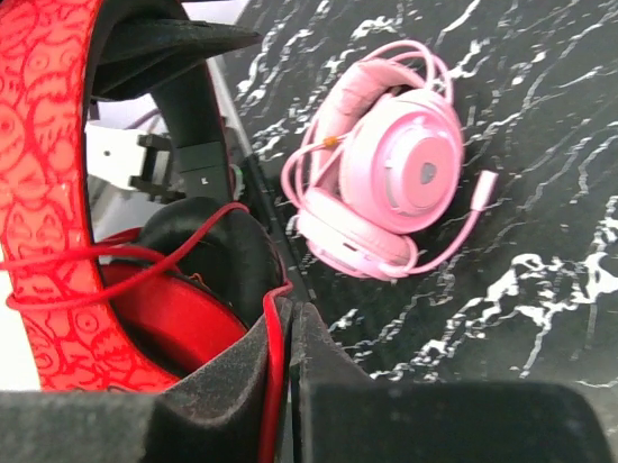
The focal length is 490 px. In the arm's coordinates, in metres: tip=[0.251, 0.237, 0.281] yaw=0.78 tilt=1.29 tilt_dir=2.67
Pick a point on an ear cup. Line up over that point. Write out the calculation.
Ear cup: pixel (233, 262)
Spot straight below the gripper: (589, 353)
Error right in the picture ≈ -0.077 m
Error up in the picture ≈ 0.037 m
Picture right, in the arm's axes = (cos(yaw), sin(yaw)) = (cos(0.78), sin(0.78)) = (0.711, 0.703)
Picture up, in the arm's axes = (-sin(yaw), cos(yaw)) = (-0.703, 0.711)
Move = error right · picture right + error up · picture up = -0.077 · (0.711, 0.703) + 0.037 · (-0.703, 0.711) = (-0.081, -0.028) m
New position = tip + move = (0.251, 0.237) + (-0.081, -0.028) = (0.170, 0.209) m
Length of the move = √((-0.081)² + (-0.028)²) = 0.086 m
Lined up to begin with (within 0.02 m)? 0.086 ≥ 0.02, so no
